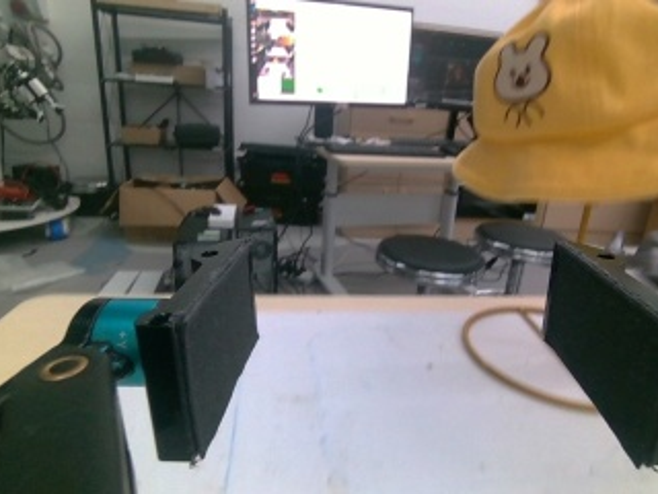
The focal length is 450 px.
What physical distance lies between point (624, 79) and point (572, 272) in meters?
0.209

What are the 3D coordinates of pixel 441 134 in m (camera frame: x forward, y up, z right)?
(2.518, 0.642, 0.645)

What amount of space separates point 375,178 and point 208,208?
1070 millimetres

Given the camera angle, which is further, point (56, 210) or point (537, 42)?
point (56, 210)

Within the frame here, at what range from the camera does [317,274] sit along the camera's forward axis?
2005 mm

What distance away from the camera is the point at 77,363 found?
0.065 meters

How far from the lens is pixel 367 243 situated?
8.485ft

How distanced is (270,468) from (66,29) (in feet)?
10.595

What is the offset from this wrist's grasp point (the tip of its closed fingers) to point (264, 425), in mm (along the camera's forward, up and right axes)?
(168, -103, -57)

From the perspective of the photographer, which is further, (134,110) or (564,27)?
(134,110)

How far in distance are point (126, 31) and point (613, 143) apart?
3166mm

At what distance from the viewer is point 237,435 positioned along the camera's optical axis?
0.889ft

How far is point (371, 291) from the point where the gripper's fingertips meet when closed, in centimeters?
188.6

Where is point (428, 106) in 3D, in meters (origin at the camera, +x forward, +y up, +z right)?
(1.846, 0.591, 0.420)

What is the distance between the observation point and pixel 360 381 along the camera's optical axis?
1.067 feet

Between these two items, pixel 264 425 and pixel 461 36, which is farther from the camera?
pixel 461 36

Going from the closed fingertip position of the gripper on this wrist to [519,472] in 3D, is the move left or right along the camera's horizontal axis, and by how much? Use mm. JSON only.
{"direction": "right", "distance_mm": 92}

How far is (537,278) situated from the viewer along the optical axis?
2.266 m

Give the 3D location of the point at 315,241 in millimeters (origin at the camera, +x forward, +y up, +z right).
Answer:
(2521, 29, -70)

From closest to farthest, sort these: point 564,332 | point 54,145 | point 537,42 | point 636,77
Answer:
point 564,332
point 636,77
point 537,42
point 54,145

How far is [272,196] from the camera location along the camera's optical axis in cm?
284.8

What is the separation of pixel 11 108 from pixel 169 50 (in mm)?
935

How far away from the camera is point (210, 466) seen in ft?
0.815

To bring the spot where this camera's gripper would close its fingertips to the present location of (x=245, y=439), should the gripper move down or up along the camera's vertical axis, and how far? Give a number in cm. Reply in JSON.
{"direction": "down", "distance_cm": 10.7}

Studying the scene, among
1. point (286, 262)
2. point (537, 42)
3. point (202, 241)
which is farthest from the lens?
point (286, 262)

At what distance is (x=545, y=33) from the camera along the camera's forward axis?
255mm

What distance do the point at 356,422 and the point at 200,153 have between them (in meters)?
2.901
